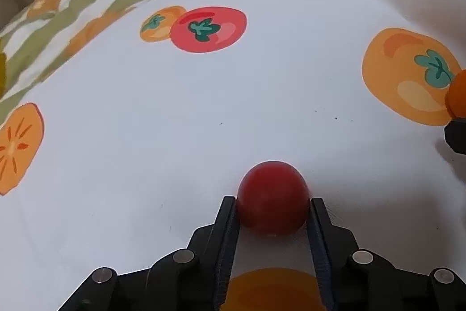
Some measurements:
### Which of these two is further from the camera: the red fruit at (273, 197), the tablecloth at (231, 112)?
tablecloth

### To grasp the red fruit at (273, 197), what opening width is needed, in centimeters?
3.1

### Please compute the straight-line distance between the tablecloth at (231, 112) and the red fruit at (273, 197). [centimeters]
6.7

